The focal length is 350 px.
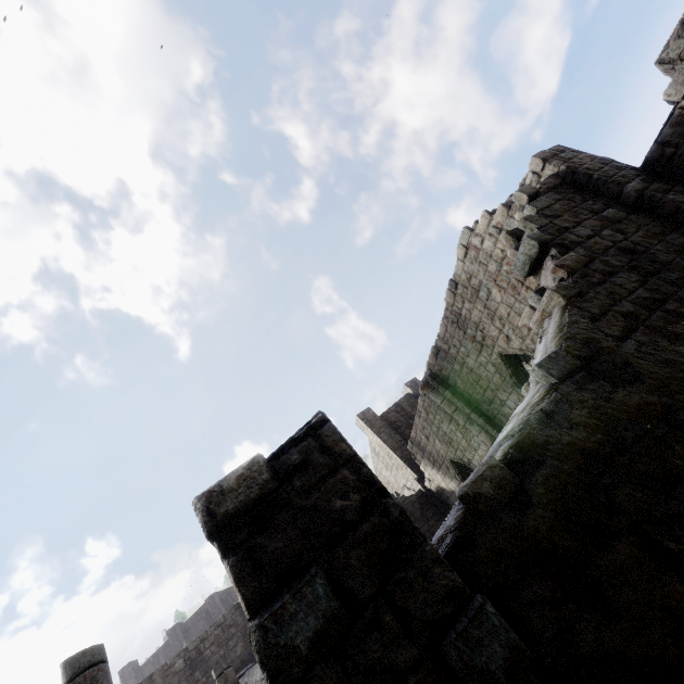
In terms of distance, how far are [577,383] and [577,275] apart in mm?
2504

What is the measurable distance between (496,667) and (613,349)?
13.5 feet

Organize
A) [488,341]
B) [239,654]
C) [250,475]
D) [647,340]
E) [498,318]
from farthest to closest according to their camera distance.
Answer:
1. [239,654]
2. [488,341]
3. [498,318]
4. [647,340]
5. [250,475]

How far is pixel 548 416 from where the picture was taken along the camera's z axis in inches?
155

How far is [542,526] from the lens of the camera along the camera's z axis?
3032mm

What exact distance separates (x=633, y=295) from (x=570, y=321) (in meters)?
1.36

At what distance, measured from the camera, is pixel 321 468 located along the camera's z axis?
3067 millimetres

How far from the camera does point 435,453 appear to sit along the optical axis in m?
19.3

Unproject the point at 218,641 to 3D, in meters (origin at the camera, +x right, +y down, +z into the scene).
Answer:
(-6.24, 15.19, 17.60)

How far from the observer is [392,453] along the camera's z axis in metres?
24.4

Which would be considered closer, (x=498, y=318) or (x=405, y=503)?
(x=498, y=318)

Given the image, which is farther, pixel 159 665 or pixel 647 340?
pixel 159 665

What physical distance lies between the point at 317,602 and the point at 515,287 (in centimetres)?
1076

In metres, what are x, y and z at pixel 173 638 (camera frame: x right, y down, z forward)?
(-16.83, 29.68, 34.64)

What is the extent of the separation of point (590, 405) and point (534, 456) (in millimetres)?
1060

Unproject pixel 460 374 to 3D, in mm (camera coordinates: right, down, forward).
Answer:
(5082, 1367, 14795)

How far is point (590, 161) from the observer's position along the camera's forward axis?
8.34 metres

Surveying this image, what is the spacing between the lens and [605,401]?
4041 mm

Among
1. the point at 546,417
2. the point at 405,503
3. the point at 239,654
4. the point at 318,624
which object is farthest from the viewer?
the point at 405,503

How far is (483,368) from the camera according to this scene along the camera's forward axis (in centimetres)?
1355

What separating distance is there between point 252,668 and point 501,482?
17762mm

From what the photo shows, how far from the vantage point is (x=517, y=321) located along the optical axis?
11.3 metres
